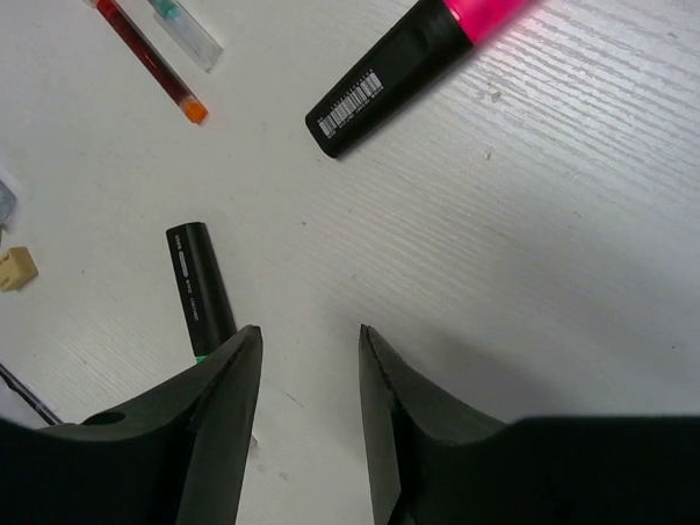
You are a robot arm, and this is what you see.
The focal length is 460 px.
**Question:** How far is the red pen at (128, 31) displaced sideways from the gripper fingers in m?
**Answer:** left by 0.102

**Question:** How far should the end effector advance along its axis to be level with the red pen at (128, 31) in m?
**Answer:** 0.173

